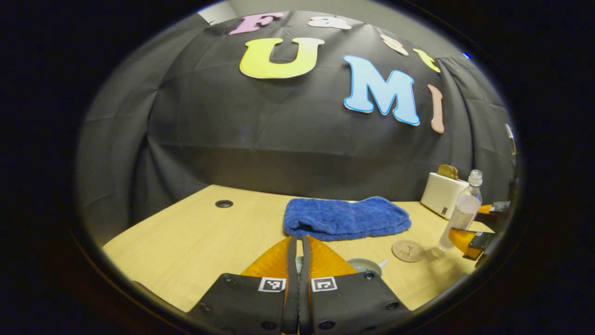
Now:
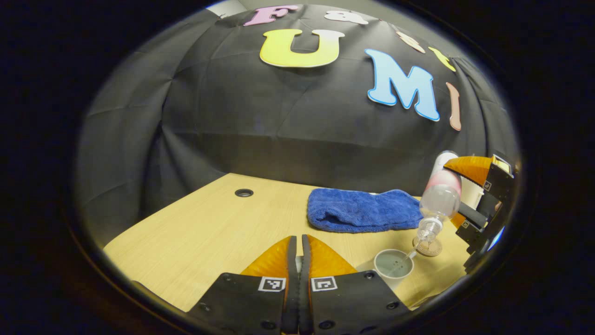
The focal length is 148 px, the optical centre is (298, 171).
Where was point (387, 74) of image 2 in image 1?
[365, 81]
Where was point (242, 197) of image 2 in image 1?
[223, 207]
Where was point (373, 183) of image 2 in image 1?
[352, 191]
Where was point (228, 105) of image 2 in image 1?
[209, 118]
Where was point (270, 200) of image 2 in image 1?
[248, 211]
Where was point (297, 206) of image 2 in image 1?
[274, 216]
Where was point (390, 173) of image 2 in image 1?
[369, 180]
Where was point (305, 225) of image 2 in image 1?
[280, 234]
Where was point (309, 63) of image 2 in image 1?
[286, 73]
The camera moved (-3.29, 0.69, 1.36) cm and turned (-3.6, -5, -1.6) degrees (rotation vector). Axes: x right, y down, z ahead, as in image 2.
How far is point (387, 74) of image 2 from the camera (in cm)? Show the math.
In image 1: (365, 81)
Lens distortion: too large to triangulate
Depth by eye ≈ 38.7 cm
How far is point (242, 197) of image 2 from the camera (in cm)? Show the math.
In image 1: (223, 207)
Lens distortion: too large to triangulate
Depth by eye ≈ 40.8 cm
